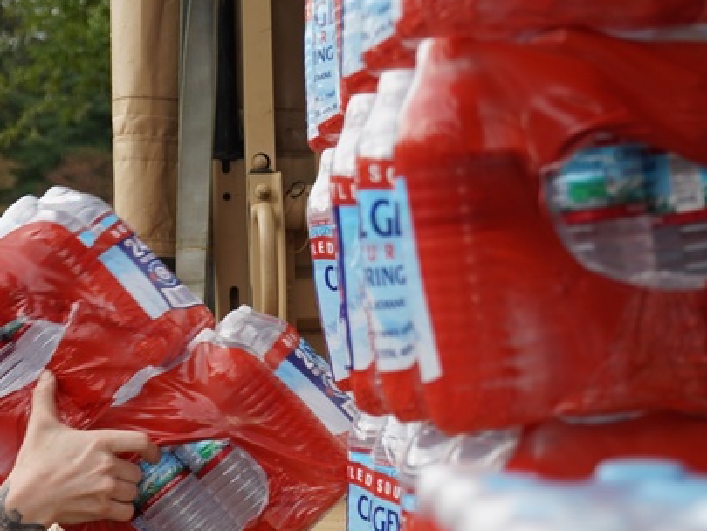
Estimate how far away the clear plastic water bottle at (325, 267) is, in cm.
266.5
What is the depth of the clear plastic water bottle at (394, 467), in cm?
219.4
